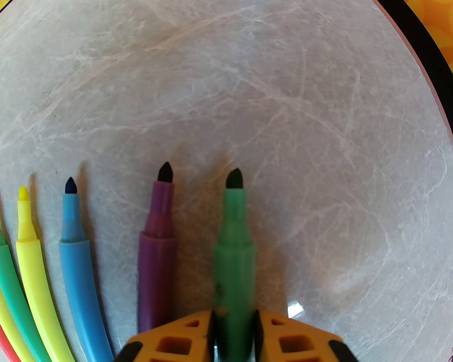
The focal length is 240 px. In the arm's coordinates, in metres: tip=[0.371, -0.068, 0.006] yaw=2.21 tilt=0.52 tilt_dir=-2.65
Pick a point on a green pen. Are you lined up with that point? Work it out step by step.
Green pen: at (234, 254)
Where the gripper would land: (233, 312)
Offset right in the image: about -0.001 m
Offset up in the image: about 0.028 m
Image right, in the arm's axes = (cos(yaw), sin(yaw)) = (cos(2.21), sin(2.21)) = (-0.597, 0.803)
Image up, in the arm's axes = (-sin(yaw), cos(yaw)) = (-0.803, -0.597)
Move = offset right * image right + offset up * image up = -0.001 * (-0.597, 0.803) + 0.028 * (-0.803, -0.597) = (-0.022, -0.018) m
New position = tip + move = (0.371, -0.068) + (-0.022, -0.018) = (0.349, -0.086) m
Length of the move = sqrt((-0.022)^2 + (-0.018)^2) = 0.028 m
Lined up (within 0.02 m)? 0.028 >= 0.02, so no
